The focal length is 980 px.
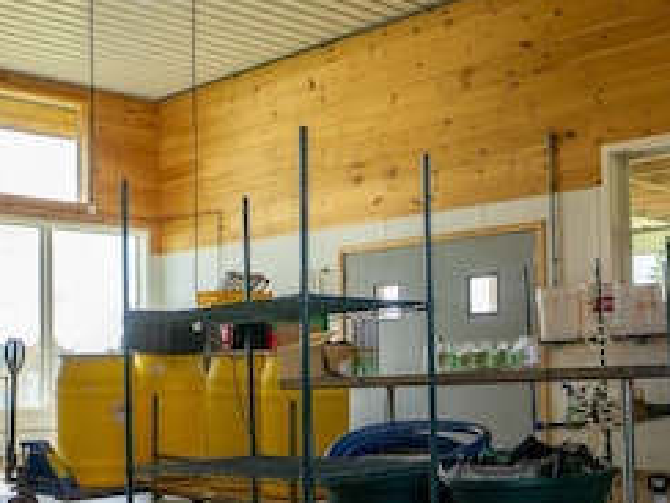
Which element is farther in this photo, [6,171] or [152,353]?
[6,171]

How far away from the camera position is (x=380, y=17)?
9.22 metres

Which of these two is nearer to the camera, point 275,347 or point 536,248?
point 275,347

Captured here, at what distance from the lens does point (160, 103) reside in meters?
12.0

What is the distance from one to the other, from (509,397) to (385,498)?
445cm

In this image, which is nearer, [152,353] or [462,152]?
[152,353]

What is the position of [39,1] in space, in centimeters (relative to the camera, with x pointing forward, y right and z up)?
(906, -253, 214)

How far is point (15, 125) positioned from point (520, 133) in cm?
580

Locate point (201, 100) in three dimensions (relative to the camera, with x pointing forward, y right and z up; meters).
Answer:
(11.39, -1.45, 1.66)

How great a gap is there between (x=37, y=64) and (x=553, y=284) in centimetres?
609

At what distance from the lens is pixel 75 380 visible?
6.79 m

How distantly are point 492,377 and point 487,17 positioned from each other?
5726mm

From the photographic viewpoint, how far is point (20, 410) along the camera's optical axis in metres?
10.7

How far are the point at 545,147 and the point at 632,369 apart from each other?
16.6ft

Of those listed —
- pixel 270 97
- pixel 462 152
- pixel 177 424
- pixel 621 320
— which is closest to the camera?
pixel 621 320

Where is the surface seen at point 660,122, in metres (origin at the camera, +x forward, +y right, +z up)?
(7.05, 2.37, 0.93)

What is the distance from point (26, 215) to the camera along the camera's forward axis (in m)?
10.8

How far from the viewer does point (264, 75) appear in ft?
34.7

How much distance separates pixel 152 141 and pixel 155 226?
100 centimetres

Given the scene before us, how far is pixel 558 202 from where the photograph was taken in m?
7.70

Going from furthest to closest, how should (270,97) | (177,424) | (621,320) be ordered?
1. (270,97)
2. (177,424)
3. (621,320)

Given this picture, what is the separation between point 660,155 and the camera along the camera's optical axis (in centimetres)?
720

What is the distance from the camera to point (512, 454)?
3.73 metres
